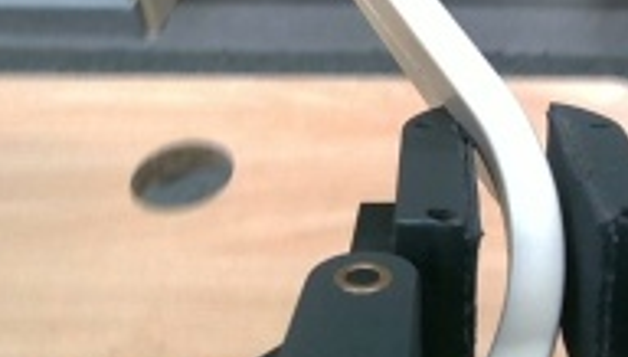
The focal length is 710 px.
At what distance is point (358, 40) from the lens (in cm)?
154.6

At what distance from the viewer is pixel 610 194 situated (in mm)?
74

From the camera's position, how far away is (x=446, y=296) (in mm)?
75

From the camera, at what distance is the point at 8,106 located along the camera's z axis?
428 millimetres

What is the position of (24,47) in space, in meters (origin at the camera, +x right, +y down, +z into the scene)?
(-0.618, -0.290, 1.658)

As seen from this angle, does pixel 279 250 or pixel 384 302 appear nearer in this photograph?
pixel 384 302

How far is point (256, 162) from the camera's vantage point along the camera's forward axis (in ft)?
1.214

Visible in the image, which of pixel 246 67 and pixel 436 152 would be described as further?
pixel 246 67

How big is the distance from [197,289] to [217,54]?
1296 mm

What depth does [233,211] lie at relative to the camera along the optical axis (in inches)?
13.61

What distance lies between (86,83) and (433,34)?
1.218 feet

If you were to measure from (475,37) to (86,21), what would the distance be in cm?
85.5

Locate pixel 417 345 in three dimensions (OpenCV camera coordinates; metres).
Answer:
(0.009, 0.014, 0.063)

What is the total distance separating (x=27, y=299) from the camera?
322 millimetres

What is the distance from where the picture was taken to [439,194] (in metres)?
0.078

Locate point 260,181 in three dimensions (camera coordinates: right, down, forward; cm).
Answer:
(-2.5, 0.1, 35.9)

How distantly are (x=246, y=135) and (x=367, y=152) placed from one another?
6.6 cm

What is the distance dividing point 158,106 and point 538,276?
35.6 centimetres

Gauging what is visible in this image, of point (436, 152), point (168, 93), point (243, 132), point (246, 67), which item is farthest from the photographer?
point (246, 67)

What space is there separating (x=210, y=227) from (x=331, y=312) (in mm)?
277

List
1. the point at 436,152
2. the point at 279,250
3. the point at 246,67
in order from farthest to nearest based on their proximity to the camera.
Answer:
the point at 246,67 > the point at 279,250 > the point at 436,152

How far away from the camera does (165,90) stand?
16.76 inches

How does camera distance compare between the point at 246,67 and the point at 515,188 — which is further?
the point at 246,67
